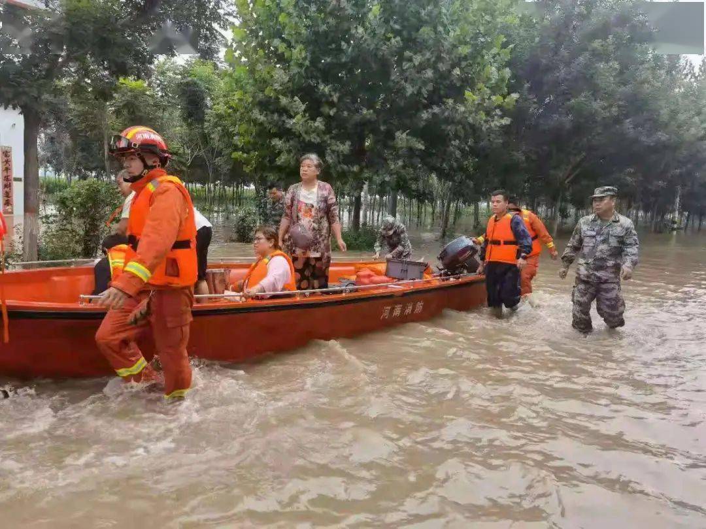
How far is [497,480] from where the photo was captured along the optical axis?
3104 mm

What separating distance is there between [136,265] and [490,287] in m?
5.09

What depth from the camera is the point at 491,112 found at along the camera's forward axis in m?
14.1

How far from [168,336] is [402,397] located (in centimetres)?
187

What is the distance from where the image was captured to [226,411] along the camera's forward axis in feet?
12.7

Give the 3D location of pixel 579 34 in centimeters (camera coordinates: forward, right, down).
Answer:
(1873, 762, -773)

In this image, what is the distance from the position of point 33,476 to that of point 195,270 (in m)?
1.41

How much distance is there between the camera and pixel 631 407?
4.30 m

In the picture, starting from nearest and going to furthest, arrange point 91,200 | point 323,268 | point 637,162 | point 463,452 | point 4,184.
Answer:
point 463,452 → point 323,268 → point 91,200 → point 4,184 → point 637,162

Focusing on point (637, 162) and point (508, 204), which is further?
point (637, 162)

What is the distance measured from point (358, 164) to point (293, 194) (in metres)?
8.10

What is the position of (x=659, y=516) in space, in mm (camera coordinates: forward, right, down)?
(2787, 1532, 1264)

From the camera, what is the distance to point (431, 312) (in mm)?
7027

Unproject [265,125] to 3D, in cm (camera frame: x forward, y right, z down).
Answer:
(1273, -199, -317)

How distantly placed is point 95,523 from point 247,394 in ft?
5.54

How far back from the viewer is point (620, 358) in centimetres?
564

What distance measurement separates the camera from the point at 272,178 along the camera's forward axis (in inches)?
542

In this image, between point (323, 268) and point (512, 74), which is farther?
point (512, 74)

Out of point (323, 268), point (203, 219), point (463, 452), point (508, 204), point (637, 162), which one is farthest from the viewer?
point (637, 162)

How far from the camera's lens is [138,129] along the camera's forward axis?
3.44m

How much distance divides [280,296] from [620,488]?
3061 mm

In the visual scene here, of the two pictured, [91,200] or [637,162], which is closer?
[91,200]

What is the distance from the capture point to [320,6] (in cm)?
1253
